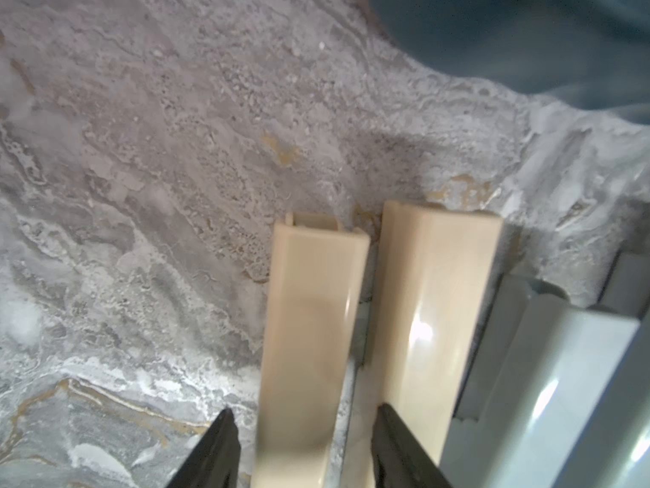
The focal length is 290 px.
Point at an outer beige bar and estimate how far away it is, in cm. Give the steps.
Position in the image: (309, 330)
Edge pixels: (261, 357), (346, 365)
Span in the image = √((346 − 261)² + (365 − 357)²) = 85 px
Actual span ≈ 2.6 cm
Depth = focal length × actual span / span in the image = 290 × 2.6 / 85 = 8.9 cm
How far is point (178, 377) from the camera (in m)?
0.122
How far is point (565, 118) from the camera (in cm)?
11.0
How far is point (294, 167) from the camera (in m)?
0.107
